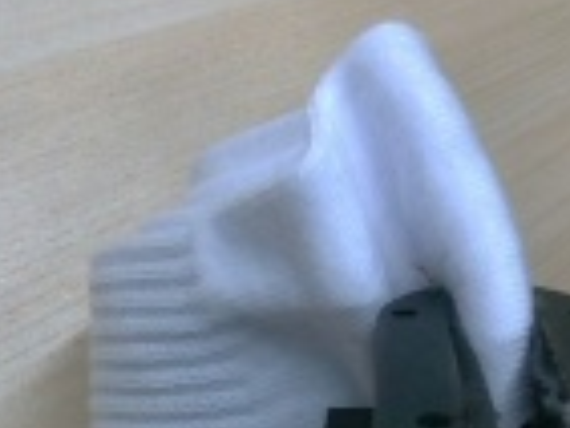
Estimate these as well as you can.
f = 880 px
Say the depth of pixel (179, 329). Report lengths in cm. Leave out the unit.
11.6
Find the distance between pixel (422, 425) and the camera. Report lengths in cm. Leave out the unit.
7.7
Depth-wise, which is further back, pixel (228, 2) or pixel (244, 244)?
pixel (228, 2)
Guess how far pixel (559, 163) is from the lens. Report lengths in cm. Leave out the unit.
23.1
